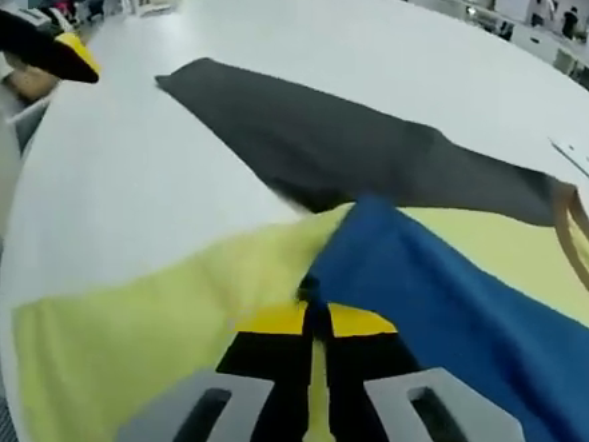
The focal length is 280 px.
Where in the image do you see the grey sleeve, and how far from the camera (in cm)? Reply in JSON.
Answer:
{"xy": [334, 142], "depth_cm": 21.5}

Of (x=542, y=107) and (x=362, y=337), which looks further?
(x=542, y=107)

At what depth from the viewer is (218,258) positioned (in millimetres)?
150

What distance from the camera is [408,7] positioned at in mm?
702

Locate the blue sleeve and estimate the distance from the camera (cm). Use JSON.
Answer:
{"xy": [481, 315], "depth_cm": 12.0}

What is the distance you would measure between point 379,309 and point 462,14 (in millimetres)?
3030

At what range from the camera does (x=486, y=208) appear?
0.17 meters

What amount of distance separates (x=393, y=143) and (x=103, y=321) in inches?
9.41

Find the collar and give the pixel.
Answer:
(588, 249)

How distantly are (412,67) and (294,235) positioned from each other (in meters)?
0.32

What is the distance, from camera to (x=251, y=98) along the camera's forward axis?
0.26 metres

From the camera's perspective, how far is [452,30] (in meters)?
0.53

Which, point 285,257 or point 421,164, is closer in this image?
point 285,257

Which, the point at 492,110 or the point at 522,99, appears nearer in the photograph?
the point at 492,110

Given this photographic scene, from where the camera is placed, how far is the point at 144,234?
0.545 ft

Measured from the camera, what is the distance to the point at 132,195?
7.33 inches

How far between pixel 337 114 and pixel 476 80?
26.4 centimetres

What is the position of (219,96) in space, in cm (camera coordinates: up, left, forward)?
(12.7, 8.0, 26.7)

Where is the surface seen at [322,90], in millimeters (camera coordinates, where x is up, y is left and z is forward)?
(137, -28, 274)

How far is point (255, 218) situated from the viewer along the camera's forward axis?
0.17 meters
